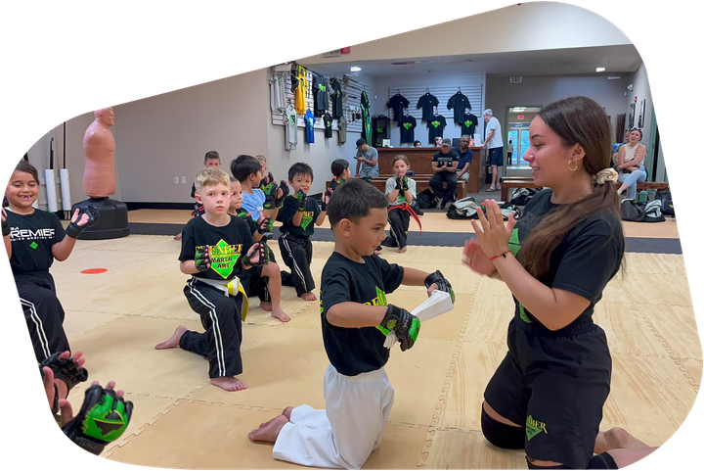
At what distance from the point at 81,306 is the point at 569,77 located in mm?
11865

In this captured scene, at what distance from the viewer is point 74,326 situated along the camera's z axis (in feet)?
11.1

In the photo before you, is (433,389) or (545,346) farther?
(433,389)

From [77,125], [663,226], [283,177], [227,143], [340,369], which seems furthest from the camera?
[663,226]

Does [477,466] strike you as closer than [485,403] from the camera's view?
Yes

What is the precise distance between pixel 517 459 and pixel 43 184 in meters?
2.50

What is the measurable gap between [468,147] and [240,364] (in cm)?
868

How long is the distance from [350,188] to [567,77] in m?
12.2

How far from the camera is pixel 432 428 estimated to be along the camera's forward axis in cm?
201

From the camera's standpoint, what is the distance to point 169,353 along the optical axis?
2939 mm

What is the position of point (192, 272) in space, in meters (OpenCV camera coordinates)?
(-0.90, 0.21, 2.70)

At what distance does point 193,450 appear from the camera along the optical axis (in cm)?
155

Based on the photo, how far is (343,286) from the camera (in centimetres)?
163

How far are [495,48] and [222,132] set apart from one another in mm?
2288

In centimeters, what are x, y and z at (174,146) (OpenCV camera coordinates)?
(-112, -56, 300)

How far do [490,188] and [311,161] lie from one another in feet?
21.5

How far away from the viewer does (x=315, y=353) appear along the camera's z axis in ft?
9.45

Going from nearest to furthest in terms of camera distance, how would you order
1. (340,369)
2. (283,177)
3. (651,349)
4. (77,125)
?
(77,125), (340,369), (651,349), (283,177)

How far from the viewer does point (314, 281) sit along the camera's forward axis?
15.2ft

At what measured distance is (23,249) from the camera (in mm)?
2305

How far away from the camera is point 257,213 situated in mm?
3725

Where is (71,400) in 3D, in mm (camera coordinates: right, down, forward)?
(-722, 423, 1230)
